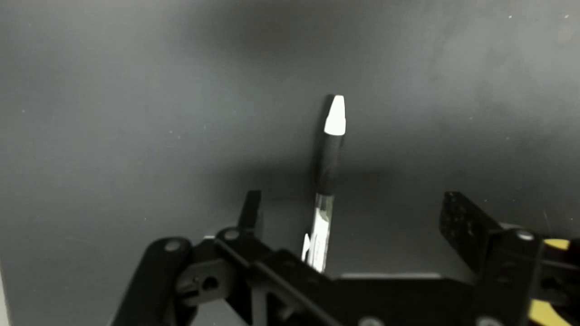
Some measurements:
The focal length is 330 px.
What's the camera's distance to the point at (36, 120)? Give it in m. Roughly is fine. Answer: Depth: 0.16 m.
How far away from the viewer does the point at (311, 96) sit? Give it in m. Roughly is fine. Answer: Approximately 0.17 m.
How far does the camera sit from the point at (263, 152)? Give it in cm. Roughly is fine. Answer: About 18 cm from the camera.
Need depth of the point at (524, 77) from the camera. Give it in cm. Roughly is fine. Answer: 17 cm.
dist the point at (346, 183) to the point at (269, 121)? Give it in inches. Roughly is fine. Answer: I get 2 in.
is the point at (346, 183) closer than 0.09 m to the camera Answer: No.
